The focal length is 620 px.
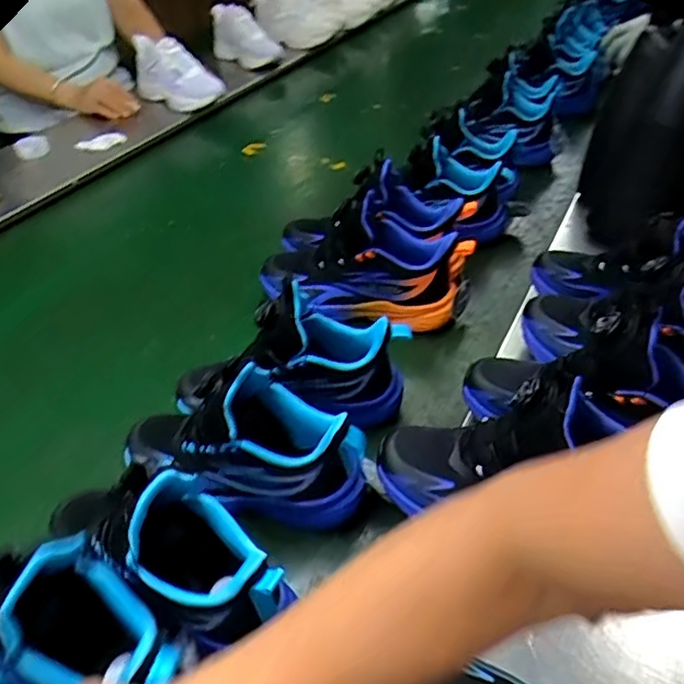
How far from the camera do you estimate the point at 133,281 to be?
0.99m

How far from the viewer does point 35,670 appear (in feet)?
1.24

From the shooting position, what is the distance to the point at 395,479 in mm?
516

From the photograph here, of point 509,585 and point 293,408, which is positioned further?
point 293,408

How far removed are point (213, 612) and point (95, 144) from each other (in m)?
1.02

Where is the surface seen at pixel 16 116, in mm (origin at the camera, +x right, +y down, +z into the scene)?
(-749, -519, 1421)

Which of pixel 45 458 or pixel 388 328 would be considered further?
pixel 45 458

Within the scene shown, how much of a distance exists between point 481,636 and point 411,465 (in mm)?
244

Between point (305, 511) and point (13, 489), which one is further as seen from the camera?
point (13, 489)

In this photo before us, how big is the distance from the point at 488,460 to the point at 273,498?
0.18m

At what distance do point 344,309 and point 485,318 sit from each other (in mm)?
174

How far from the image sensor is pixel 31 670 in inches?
14.78

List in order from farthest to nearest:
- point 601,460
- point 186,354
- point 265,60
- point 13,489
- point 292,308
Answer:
point 265,60 > point 186,354 > point 13,489 > point 292,308 > point 601,460

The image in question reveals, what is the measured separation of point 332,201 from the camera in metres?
1.29

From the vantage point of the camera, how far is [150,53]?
1.31 metres

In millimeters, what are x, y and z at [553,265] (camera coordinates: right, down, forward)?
(250, -90, 730)

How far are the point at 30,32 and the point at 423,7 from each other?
4.089 ft

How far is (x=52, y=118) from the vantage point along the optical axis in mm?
1364

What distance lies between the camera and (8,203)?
1150mm

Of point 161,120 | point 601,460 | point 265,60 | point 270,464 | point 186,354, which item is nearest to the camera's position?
point 601,460

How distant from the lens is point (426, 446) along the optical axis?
519 millimetres

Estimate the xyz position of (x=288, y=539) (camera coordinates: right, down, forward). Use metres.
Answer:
(-0.047, 0.175, 0.544)

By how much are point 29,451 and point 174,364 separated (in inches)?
7.39
